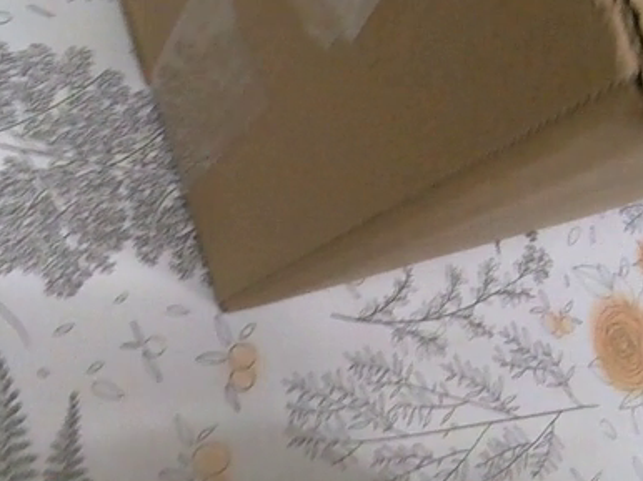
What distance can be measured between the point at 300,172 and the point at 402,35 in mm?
47

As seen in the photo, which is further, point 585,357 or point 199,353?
point 585,357

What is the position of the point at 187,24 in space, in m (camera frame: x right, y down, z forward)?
(-0.041, -0.065, 0.200)

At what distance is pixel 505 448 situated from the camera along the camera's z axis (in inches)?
10.55

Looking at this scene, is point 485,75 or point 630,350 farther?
point 630,350

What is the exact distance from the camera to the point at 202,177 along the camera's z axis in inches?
8.41

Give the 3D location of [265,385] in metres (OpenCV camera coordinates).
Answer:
(-0.020, 0.051, 0.225)

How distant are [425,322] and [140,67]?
0.149 metres

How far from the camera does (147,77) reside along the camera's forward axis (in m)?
0.236

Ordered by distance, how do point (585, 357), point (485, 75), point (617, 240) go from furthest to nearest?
point (617, 240) → point (585, 357) → point (485, 75)

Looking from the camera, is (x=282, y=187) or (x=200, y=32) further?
(x=200, y=32)

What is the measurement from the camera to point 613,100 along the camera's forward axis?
0.312 ft

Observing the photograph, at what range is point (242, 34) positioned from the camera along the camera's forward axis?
172 millimetres

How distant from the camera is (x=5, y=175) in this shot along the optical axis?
0.204m

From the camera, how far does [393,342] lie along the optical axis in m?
0.258

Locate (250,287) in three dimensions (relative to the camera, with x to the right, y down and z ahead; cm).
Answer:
(-2.2, 1.5, 20.0)

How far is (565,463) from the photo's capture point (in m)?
0.281

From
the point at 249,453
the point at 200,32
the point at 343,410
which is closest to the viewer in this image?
the point at 200,32

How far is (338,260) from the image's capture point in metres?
0.169

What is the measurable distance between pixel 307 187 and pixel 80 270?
0.091 metres

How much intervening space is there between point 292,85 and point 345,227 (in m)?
0.037

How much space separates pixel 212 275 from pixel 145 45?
0.085m
